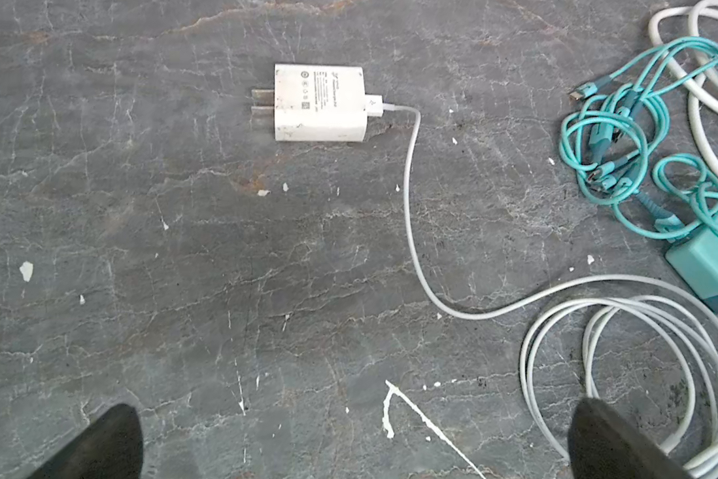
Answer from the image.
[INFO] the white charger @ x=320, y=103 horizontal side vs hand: left
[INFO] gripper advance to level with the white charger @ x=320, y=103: 209 millimeters
